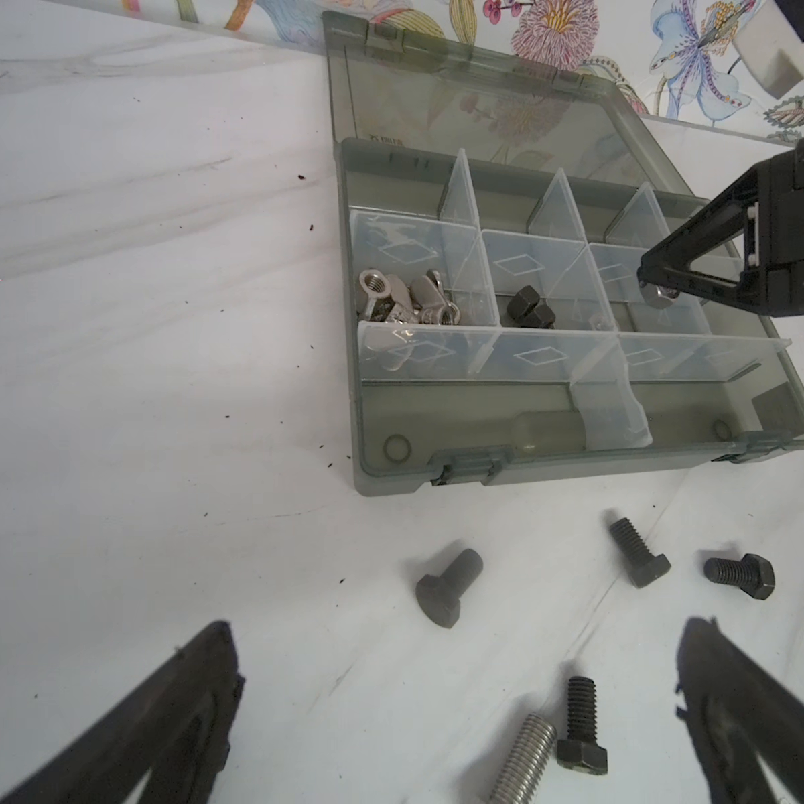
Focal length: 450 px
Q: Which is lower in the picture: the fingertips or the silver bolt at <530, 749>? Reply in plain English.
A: In the picture, the silver bolt at <530, 749> appears lower than the fingertips.
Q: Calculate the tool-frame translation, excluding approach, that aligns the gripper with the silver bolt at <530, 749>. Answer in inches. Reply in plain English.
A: To center the silver bolt at <530, 749> on the tool axis, the gripper moves 1.3 inches to the right and 5.3 inches down.
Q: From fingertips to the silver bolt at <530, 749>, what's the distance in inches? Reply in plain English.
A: Close to 5.7 inches.
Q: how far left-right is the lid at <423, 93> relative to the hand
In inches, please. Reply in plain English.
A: 1.0 inches to the left, roughly.
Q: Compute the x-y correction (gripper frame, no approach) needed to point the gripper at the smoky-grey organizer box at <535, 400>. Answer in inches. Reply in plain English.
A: You'd move 2.0 inches to the right and 1.9 inches down.
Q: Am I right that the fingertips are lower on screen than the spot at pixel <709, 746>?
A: No.
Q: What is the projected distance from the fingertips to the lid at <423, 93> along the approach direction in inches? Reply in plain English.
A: 15.6 inches from the fingertips.
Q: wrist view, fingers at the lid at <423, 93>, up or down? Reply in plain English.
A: Up, in the image.
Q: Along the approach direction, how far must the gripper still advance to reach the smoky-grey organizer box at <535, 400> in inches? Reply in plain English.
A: Approx. 7.7 inches.
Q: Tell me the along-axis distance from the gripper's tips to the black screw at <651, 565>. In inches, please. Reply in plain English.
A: Approx. 4.6 inches.
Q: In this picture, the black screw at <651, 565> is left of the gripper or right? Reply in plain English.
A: I'd say right.
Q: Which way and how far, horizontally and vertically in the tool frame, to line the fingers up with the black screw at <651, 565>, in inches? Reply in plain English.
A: To center the black screw at <651, 565> on the tool axis, the gripper moves 4.2 inches to the right and 4.0 inches down.
